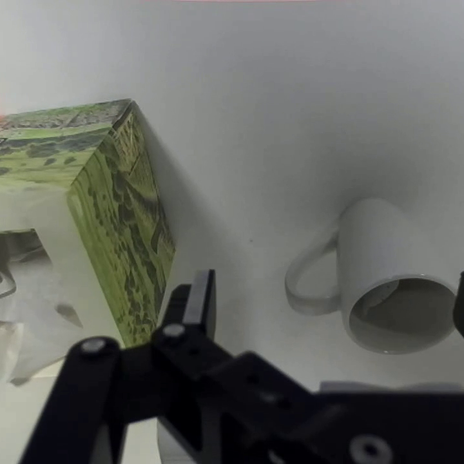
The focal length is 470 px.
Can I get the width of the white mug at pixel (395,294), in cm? 7.0 centimetres
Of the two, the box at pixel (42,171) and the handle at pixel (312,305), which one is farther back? The handle
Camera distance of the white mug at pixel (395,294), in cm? 31.6 centimetres
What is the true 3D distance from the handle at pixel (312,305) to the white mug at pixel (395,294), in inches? 2.6 inches
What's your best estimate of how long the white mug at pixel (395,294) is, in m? 0.106 metres
